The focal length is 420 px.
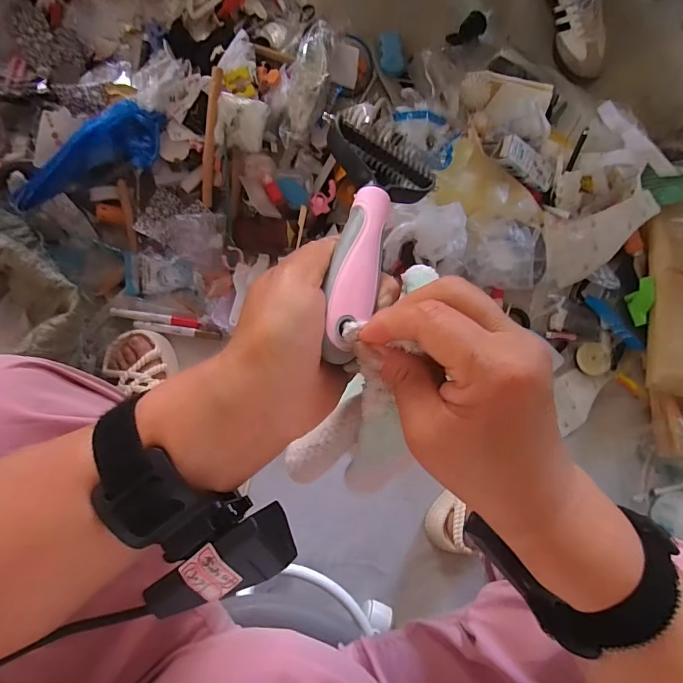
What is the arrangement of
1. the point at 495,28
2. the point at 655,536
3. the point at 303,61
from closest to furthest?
the point at 655,536 → the point at 303,61 → the point at 495,28

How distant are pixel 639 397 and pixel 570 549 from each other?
69.9 cm

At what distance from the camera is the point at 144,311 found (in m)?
0.686

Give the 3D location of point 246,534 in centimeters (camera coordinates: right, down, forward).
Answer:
(-4.4, 8.9, 19.3)

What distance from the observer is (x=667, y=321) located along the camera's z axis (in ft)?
2.247

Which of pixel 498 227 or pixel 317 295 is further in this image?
pixel 498 227

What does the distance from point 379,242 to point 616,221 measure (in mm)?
628

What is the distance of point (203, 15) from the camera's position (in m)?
0.725

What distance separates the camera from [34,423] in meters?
0.232

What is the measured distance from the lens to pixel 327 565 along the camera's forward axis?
0.664m

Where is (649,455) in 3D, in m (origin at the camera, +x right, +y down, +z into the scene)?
(0.526, 0.194, 0.717)

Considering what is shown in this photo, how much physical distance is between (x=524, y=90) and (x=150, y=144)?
61.3cm

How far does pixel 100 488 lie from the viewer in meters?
0.176

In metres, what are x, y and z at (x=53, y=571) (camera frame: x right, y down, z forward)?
(-0.118, 0.095, 0.173)

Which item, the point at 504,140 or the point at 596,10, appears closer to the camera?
the point at 504,140

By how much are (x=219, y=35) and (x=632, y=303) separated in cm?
79.8

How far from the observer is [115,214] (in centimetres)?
67.4

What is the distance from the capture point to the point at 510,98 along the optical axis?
71.1 cm

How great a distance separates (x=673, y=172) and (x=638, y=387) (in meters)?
0.359

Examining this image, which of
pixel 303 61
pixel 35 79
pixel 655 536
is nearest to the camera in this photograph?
pixel 655 536

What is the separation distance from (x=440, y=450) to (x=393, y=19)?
0.913m

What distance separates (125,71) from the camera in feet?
2.320
